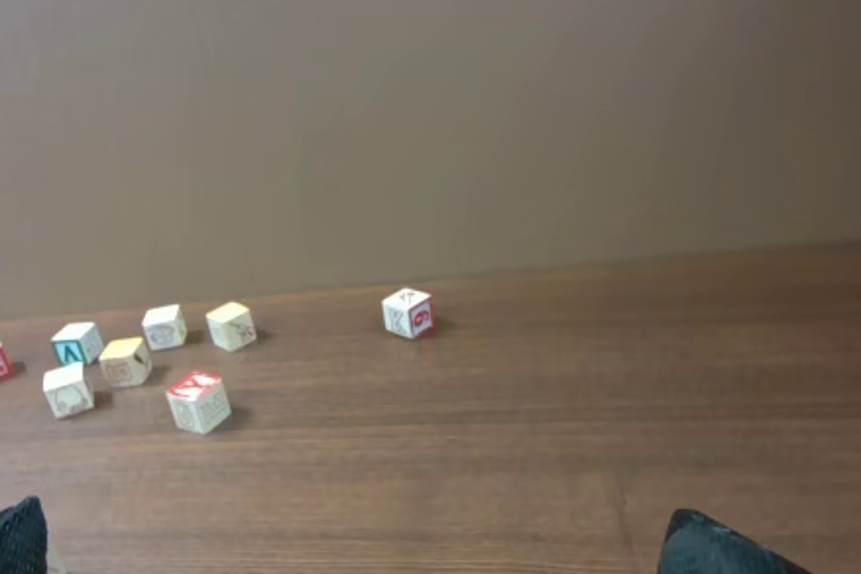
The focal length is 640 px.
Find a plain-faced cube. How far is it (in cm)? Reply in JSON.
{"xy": [405, 307], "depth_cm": 52.0}
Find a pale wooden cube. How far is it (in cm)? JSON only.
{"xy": [230, 325], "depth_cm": 55.4}
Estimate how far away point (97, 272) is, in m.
0.68
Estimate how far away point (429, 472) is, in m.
0.38
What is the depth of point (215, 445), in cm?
44.0
